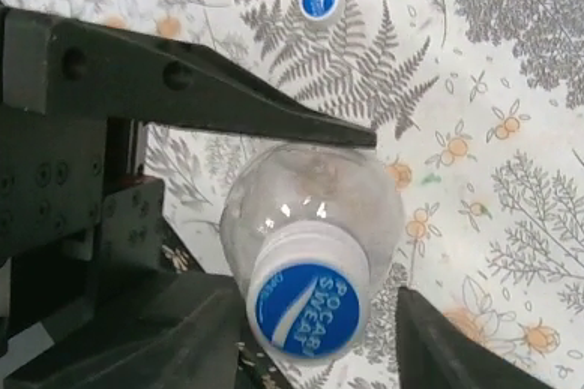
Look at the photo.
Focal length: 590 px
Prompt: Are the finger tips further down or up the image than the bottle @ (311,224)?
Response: Down.

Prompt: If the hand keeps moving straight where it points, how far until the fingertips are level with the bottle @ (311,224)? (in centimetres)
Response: 2 cm.

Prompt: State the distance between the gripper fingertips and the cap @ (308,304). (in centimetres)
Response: 1 cm.

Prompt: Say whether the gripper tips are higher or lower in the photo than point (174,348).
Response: Higher.

